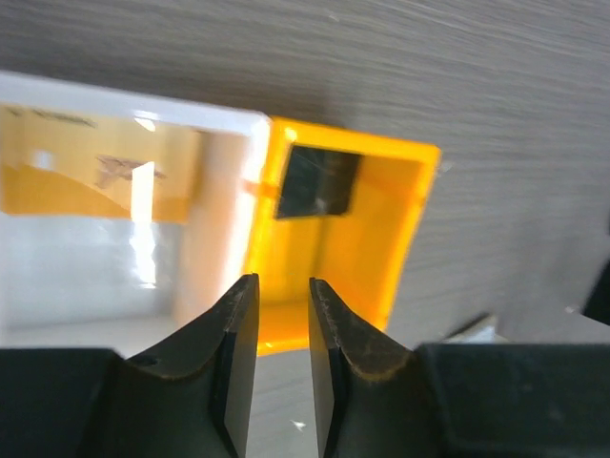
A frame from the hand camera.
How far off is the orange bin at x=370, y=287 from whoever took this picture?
29.8 cm
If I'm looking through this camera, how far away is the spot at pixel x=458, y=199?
41.5 cm
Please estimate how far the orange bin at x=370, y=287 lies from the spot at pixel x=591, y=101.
36.7 cm
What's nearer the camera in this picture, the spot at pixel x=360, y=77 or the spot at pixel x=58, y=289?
the spot at pixel x=58, y=289
